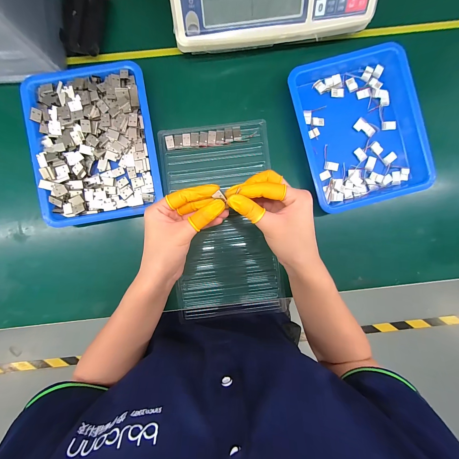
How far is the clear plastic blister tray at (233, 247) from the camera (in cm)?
34.5
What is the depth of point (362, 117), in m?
0.315
